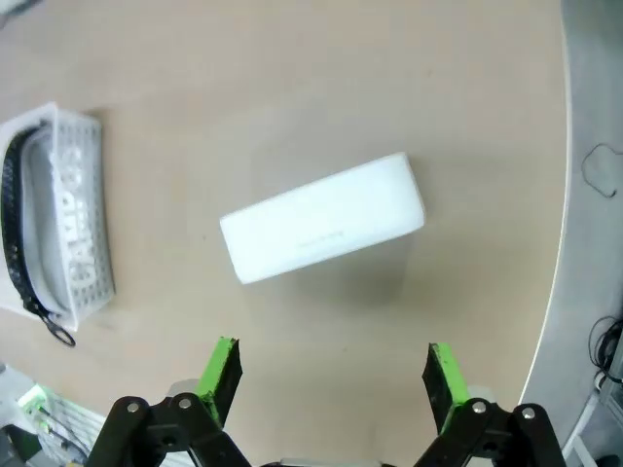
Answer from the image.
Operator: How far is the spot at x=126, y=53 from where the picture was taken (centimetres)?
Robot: about 28.2 centimetres
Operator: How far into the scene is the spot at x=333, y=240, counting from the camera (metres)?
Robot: about 0.223 metres
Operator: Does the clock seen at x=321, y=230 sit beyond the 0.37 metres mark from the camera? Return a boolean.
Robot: false
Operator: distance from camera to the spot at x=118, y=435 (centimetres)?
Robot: about 7.5 centimetres
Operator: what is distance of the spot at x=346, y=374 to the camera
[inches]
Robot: about 12.4 inches
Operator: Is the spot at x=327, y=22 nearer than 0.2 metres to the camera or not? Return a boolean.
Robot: false
